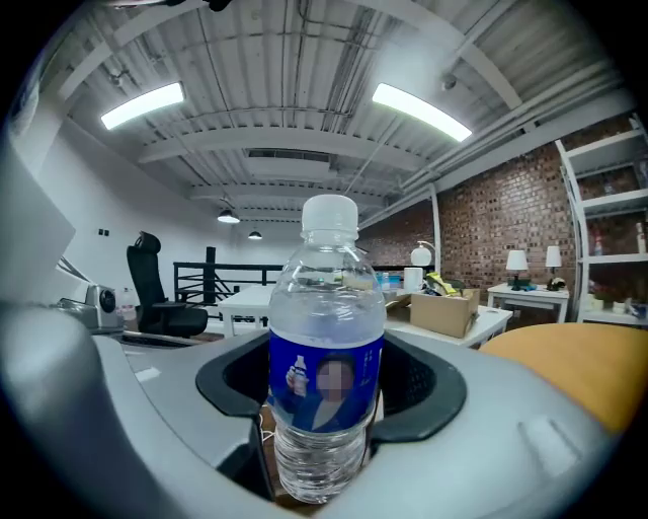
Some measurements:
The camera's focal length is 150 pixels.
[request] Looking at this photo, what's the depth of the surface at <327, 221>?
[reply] It's 7.2 centimetres away.
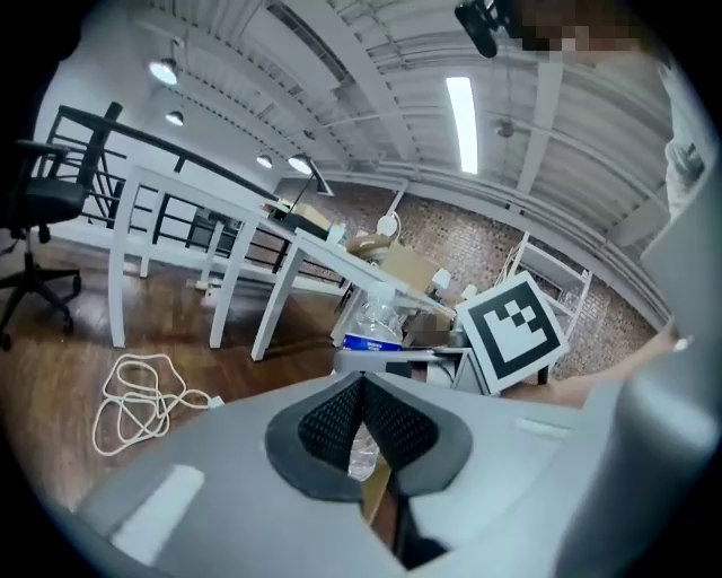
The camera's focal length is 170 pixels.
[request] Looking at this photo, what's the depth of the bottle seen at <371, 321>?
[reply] It's 18.6 centimetres away.
